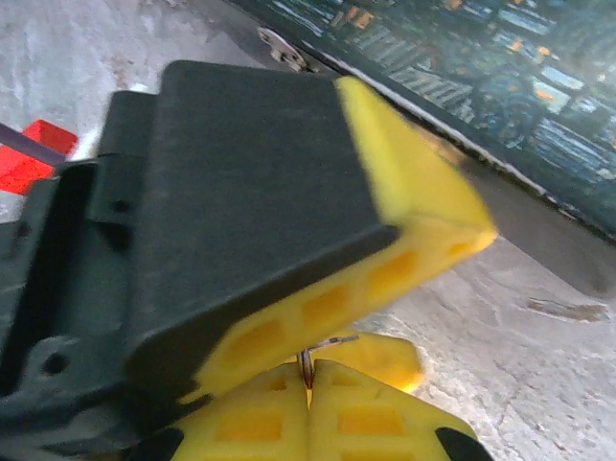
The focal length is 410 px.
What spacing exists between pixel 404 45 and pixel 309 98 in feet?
0.152

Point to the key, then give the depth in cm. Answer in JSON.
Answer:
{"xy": [306, 363], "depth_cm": 8.5}

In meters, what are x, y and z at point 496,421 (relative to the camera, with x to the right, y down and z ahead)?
(0.068, 0.070, 0.148)

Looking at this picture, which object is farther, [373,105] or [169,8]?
[169,8]

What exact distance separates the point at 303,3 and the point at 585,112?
0.081 meters

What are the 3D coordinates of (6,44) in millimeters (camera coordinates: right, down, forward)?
(-299, -185, 399)

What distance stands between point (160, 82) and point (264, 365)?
53mm

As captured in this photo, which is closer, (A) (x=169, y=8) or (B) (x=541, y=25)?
(B) (x=541, y=25)

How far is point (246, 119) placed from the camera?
66 millimetres

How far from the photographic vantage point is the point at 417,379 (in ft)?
0.485

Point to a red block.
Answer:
[24,159]

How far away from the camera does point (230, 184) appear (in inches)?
2.27

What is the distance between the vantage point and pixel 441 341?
0.533 ft

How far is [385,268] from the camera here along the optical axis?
0.061m

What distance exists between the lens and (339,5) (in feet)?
0.373

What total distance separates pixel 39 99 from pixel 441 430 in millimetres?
406

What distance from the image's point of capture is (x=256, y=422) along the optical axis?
70 mm

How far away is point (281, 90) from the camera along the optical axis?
71mm

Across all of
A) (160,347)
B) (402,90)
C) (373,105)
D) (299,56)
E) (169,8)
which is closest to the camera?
(160,347)
